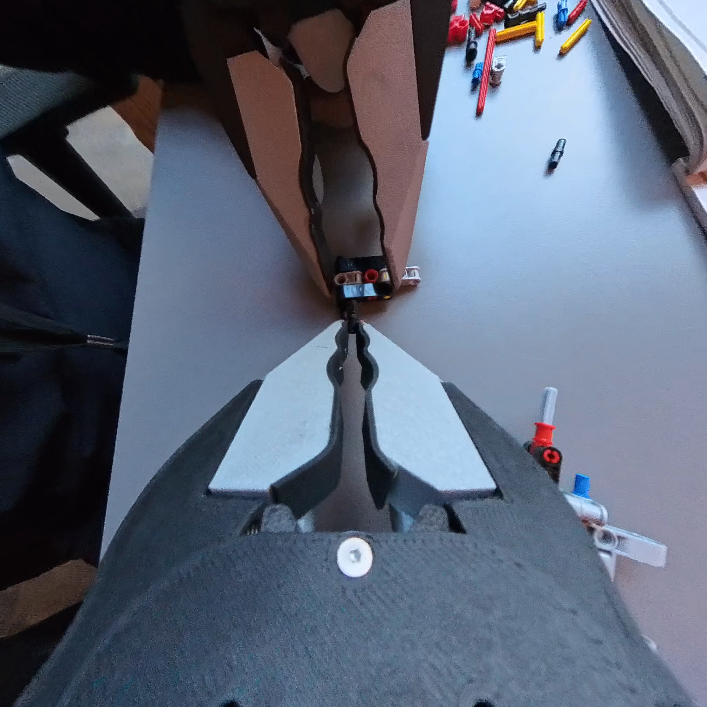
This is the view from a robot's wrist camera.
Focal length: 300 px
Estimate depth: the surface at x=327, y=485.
~2.9in.
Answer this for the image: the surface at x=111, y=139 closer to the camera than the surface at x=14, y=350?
No.
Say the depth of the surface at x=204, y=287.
~7.9in.
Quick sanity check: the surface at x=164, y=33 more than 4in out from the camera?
Yes.
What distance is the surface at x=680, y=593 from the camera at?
~4.6in.
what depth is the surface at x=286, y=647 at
~1.6in.
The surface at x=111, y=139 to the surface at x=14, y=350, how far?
~70.1in.
